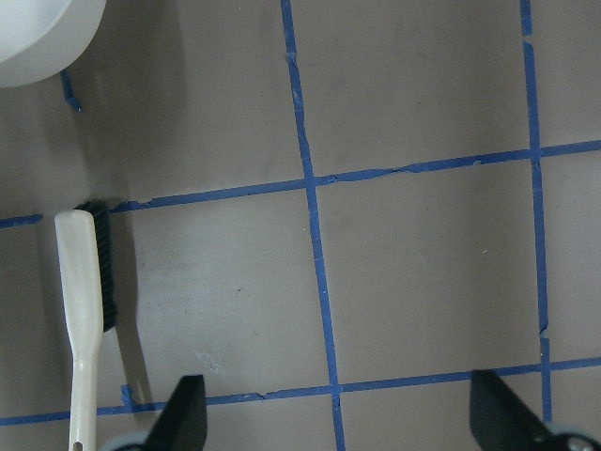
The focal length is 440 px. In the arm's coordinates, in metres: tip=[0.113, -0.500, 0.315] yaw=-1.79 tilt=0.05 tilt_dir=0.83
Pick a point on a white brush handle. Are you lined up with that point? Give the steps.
White brush handle: pixel (76, 234)
Where the gripper would land: (328, 253)
Gap right in the picture ≈ -0.249 m
Gap up in the picture ≈ 0.031 m
Picture right, in the arm's axes = (cos(yaw), sin(yaw)) = (cos(-1.79), sin(-1.79)) = (-0.217, -0.976)
Picture up, in the arm's axes = (-sin(yaw), cos(yaw)) = (0.976, -0.217)
Move = gap right × picture right + gap up × picture up = -0.249 × (-0.217, -0.976) + 0.031 × (0.976, -0.217) = (0.084, 0.236) m
New position = tip + move = (0.113, -0.500) + (0.084, 0.236) = (0.197, -0.264) m
Distance to move = √(0.084² + 0.236²) = 0.251 m
Lined up (within 0.02 m)? 0.251 ≥ 0.02, so no
